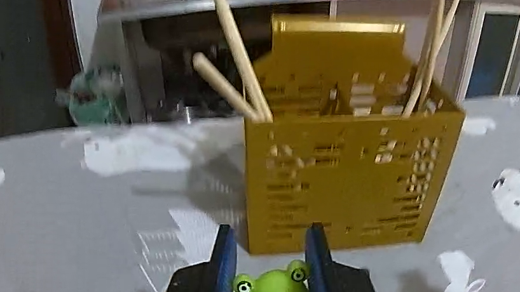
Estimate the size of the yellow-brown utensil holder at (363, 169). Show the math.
True size ~ 17.7 cm
Edges: (354, 22), (354, 247)
Apparent size = 247 - 22 = 225 px
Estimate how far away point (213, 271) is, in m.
0.092
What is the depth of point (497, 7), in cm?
121.5
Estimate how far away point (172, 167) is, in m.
0.384
